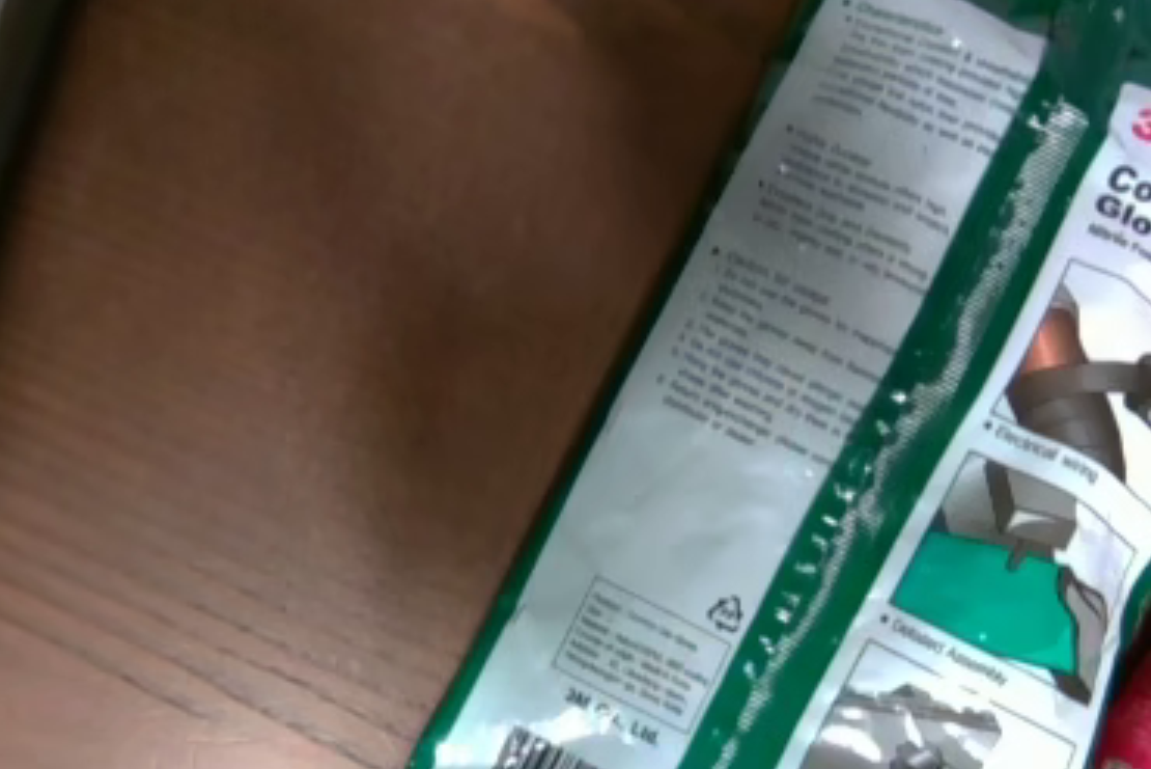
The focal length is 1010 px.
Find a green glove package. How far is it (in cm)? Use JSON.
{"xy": [1028, 228], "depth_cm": 22.0}
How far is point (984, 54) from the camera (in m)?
0.225
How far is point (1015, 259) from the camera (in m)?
0.220
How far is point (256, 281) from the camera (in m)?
0.232
